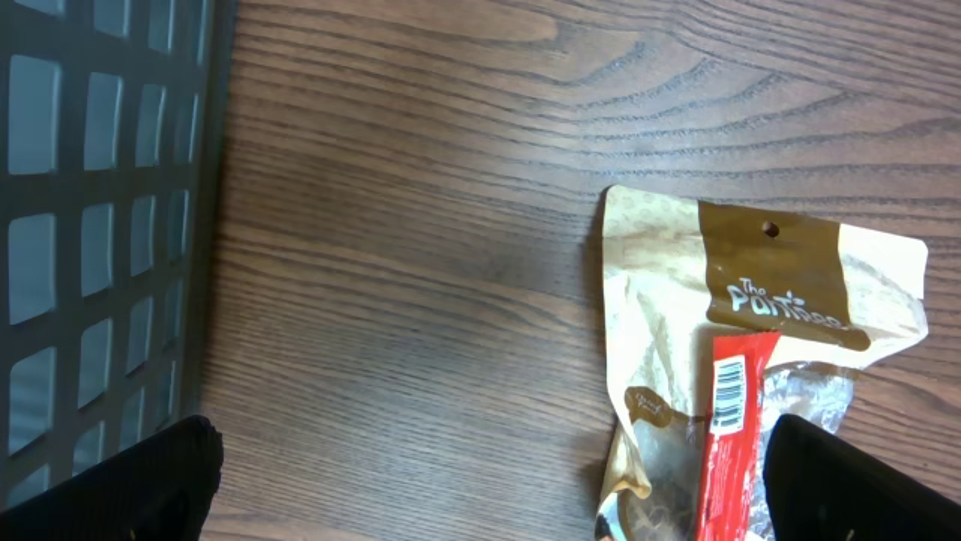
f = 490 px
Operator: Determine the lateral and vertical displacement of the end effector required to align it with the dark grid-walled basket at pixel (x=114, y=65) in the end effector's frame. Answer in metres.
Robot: Left: 0.104 m / up: 0.065 m
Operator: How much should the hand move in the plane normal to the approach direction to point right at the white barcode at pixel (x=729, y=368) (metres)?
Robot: Right: 0.104 m / down: 0.053 m
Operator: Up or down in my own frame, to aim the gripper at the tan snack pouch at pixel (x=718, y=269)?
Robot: Down
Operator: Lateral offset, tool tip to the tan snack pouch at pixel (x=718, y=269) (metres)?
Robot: Right: 0.105 m
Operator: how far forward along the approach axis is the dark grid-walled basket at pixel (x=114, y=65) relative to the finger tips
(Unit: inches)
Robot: Around 3.1 in
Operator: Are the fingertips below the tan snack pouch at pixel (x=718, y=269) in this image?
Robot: Yes
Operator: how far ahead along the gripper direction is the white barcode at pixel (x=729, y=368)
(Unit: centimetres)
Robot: Around 9.4 cm
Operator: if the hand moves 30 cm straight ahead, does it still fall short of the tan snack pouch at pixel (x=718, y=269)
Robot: No
